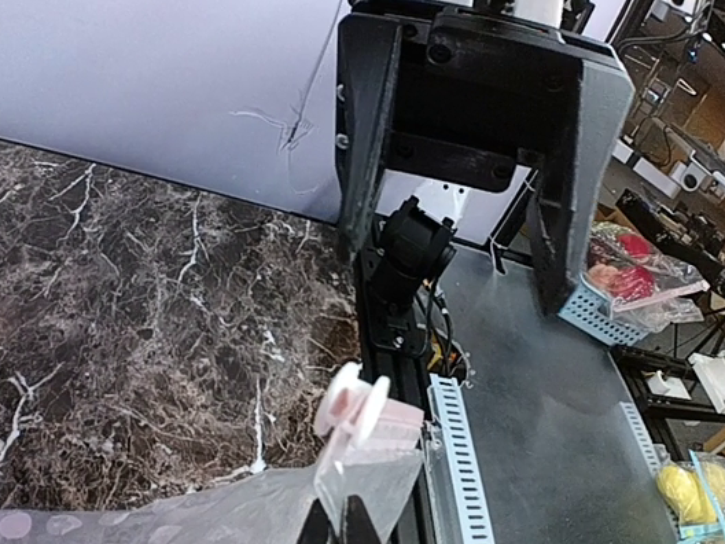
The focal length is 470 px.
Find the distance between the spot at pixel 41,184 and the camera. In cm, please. Approximately 52.9 centimetres.
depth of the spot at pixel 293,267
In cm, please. It's roughly 61.4 centimetres from the lens.
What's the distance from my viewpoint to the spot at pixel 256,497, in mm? The camera is 353 millimetres from the spot at pixel 256,497.
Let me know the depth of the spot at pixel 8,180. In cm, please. It's 50.8 centimetres away.
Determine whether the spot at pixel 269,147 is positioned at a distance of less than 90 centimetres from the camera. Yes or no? Yes.
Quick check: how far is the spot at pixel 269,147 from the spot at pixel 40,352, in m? Estimated: 0.461 metres.
